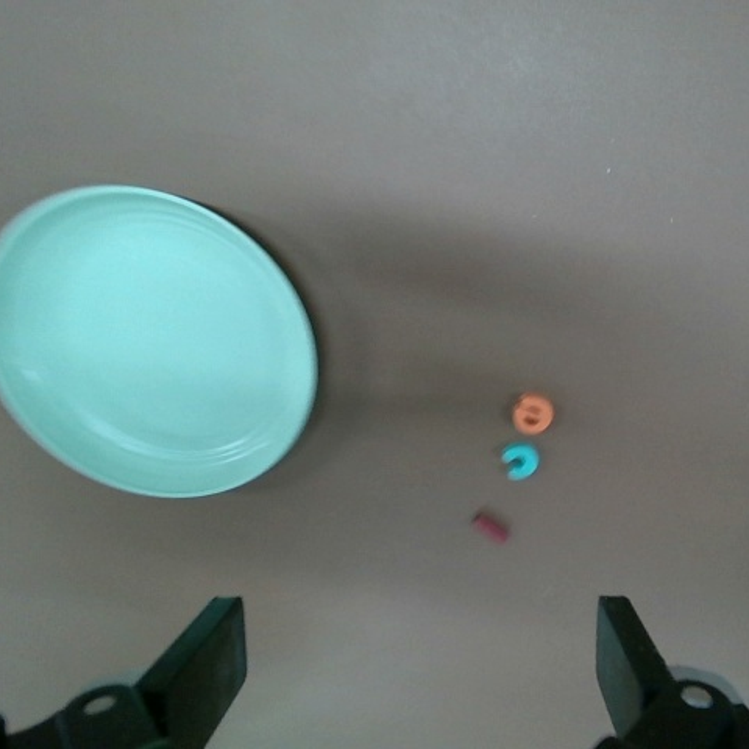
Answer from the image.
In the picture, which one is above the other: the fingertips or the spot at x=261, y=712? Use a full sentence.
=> In the picture, the fingertips are above the spot at x=261, y=712.
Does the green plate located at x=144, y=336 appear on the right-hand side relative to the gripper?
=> No.
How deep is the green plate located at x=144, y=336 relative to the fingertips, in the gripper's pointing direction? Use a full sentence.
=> In the pointing direction, the distance still to close between the jaws and the green plate located at x=144, y=336 is 0.223 meters.
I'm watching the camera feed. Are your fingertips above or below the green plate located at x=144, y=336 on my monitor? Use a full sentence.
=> In the photo, the fingertips are below the green plate located at x=144, y=336.
